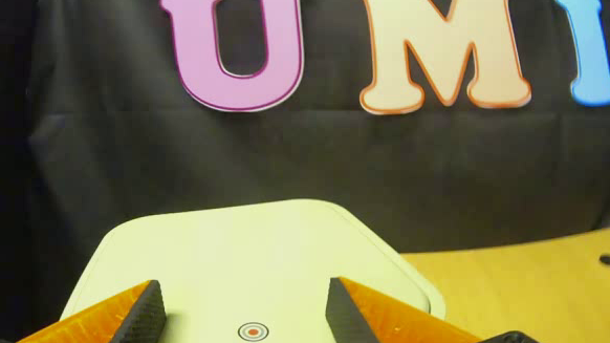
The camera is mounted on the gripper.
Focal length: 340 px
- distance from camera to the surface at x=66, y=24?
- Maybe 55.1 centimetres.
- Depth comparison between the surface at x=65, y=159 and the surface at x=374, y=56: which is farther?
- The surface at x=65, y=159 lies farther out.
- The surface at x=482, y=240 vs the surface at x=459, y=307: how much deeper into the scene is the first?
- The surface at x=482, y=240 is farther by 17.1 centimetres.
- Give me the range from the camera to the surface at x=197, y=0.
- 51.7 centimetres.
